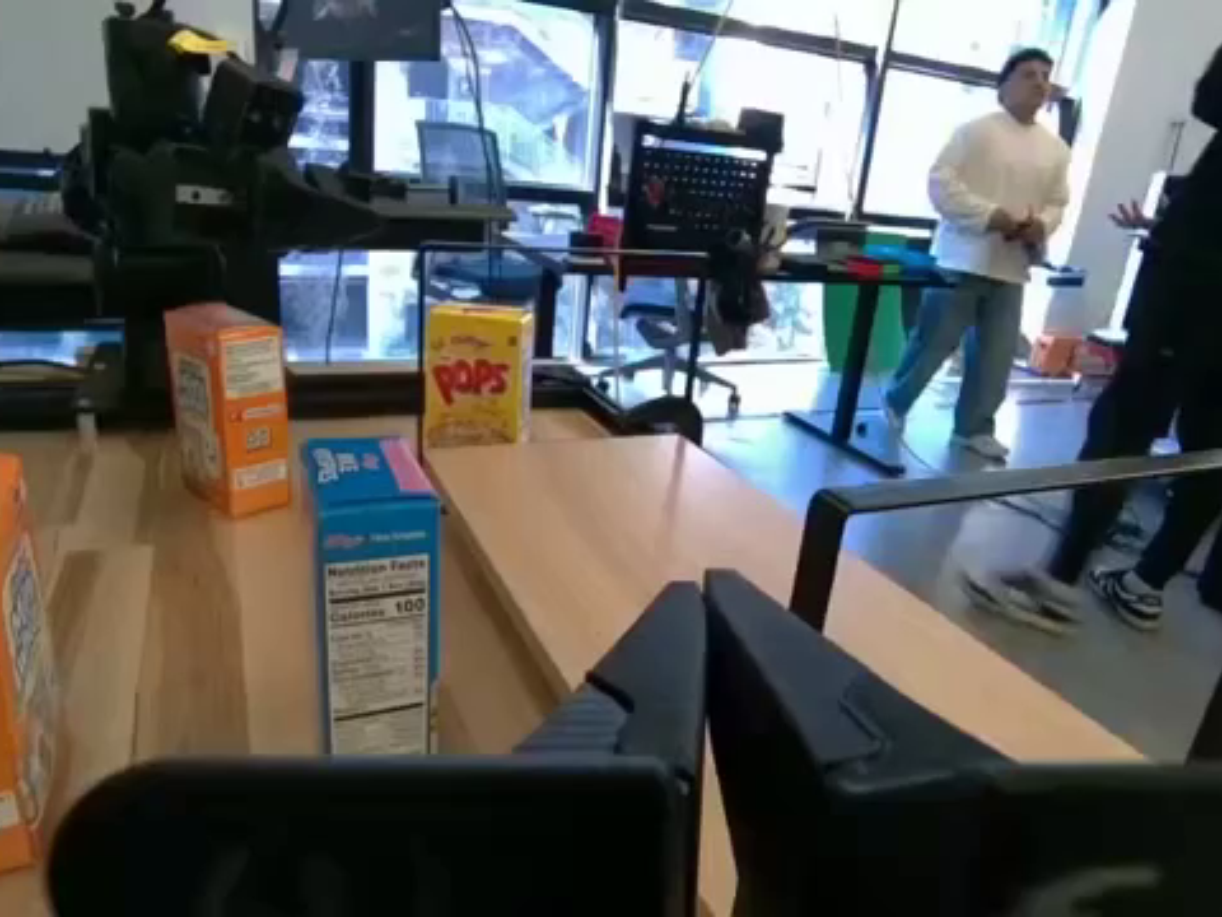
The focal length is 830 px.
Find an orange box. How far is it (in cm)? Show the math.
Pixel: (225, 347)
Edge pixels: (221, 305), (240, 515)
Size in the image = √((240 - 221)² + (515 - 305)²) = 211 px
Physical size ≈ 13.4 cm
Distance = focal length × physical size / size in the image = 830 × 13.4 / 211 = 52.7 cm
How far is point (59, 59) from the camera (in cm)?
278.6
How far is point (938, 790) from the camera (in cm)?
4.1
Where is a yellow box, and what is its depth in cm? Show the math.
Pixel: (479, 334)
Edge pixels: (426, 374), (530, 374)
Size in the image = 530 - 426 = 104 px
Physical size ≈ 7.2 cm
Distance = focal length × physical size / size in the image = 830 × 7.2 / 104 = 57.5 cm
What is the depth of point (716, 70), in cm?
384.4
